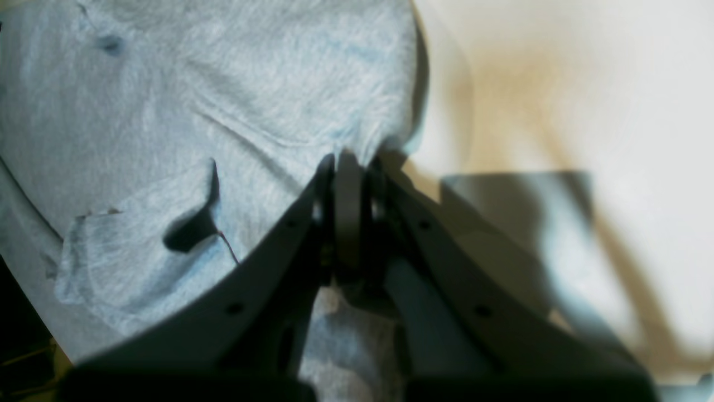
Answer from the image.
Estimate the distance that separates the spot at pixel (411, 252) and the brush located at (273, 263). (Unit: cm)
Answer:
No brush in view, so I can't say.
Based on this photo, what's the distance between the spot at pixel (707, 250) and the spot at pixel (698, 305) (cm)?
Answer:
The distance is about 1.6cm.
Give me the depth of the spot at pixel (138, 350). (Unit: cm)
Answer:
About 4.7cm.
